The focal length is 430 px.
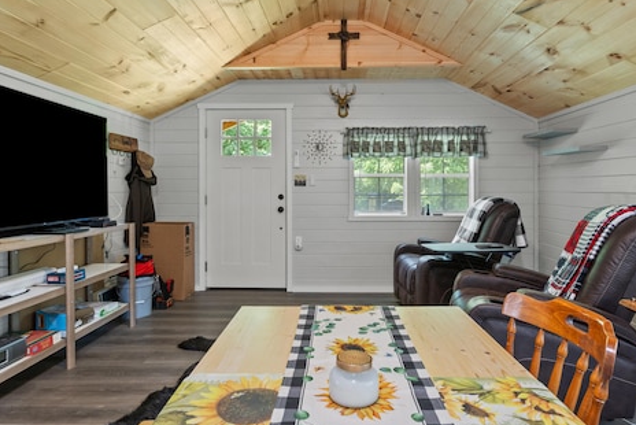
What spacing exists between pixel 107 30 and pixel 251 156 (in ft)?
7.28

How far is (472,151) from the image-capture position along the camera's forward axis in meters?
4.56

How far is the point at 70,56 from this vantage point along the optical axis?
115 inches

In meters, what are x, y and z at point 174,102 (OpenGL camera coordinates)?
(-1.53, 1.18, -4.59)

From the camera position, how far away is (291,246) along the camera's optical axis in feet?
15.8

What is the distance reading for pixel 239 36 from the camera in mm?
3617

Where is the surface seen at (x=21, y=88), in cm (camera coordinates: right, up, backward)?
(-204, 86, -299)

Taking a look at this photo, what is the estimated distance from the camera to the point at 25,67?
114 inches

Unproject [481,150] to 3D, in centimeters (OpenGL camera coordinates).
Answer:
(177, 68, -459)

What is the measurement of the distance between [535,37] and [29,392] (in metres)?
3.92

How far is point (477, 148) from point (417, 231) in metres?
1.10

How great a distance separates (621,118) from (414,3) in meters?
1.85

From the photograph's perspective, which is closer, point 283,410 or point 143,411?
point 283,410

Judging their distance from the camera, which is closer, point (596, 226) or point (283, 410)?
point (283, 410)

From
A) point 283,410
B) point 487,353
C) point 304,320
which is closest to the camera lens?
point 283,410

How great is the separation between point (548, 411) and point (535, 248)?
4211mm

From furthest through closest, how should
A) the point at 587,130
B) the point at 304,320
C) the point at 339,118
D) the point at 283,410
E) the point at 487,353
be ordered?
the point at 339,118 > the point at 587,130 > the point at 304,320 > the point at 487,353 > the point at 283,410

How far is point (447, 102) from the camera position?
465cm

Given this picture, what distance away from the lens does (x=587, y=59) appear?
2.99 meters

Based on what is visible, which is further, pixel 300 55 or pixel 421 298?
pixel 300 55

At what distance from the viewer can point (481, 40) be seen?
3.37 meters

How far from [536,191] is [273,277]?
307 centimetres

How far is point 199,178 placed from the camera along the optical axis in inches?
191
